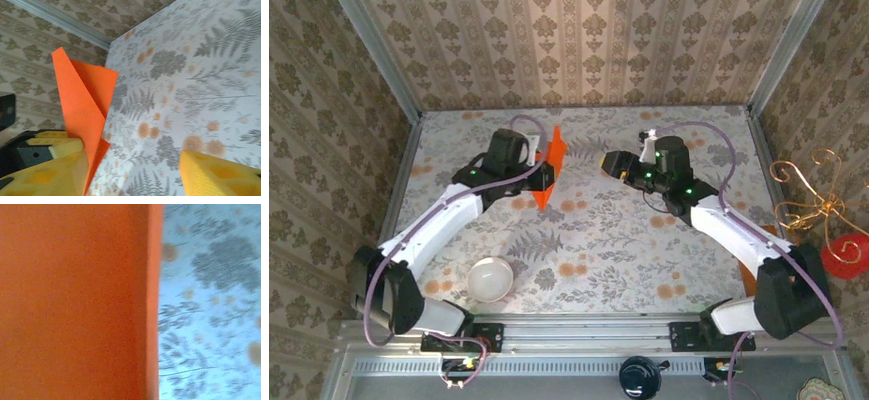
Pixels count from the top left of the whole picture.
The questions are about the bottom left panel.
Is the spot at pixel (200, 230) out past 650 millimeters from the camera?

no

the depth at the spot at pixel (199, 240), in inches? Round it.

~16 inches

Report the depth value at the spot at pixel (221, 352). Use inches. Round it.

~14 inches

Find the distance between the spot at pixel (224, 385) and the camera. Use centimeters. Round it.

~34 centimeters

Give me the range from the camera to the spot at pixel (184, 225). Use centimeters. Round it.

~41 centimeters

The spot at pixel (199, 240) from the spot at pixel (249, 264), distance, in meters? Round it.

~0.10 meters

